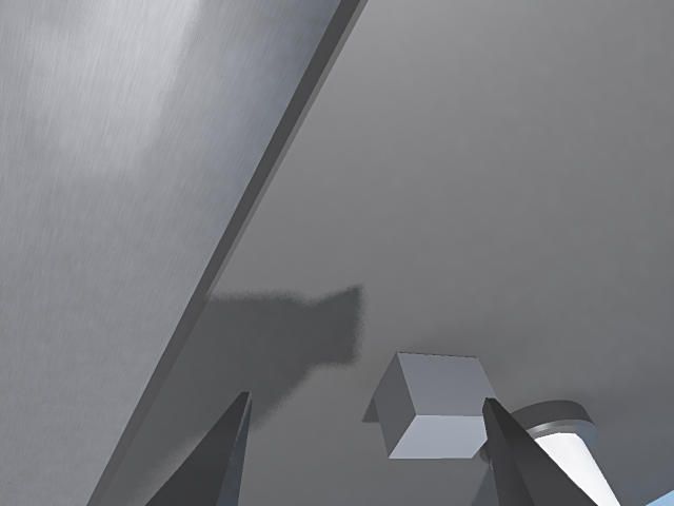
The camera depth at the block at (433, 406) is 27.2 centimetres.
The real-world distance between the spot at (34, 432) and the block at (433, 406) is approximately 190.3 centimetres.
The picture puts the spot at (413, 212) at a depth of 23.0 centimetres.
